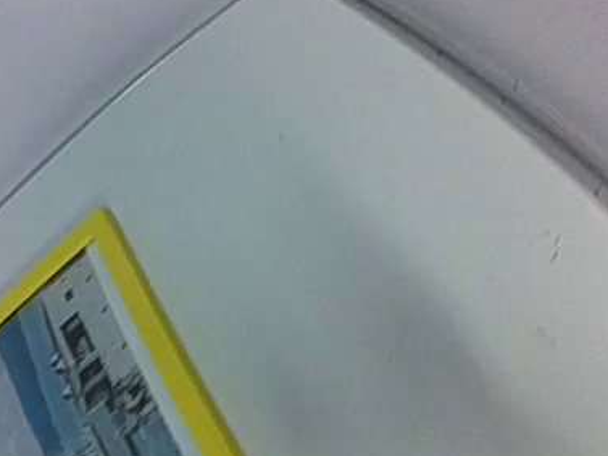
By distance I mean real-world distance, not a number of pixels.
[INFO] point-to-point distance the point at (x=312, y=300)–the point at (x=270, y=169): 123 mm
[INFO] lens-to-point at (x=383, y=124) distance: 441 mm
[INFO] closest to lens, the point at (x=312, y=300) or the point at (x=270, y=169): The point at (x=312, y=300)
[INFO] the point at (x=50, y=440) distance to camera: 399 mm
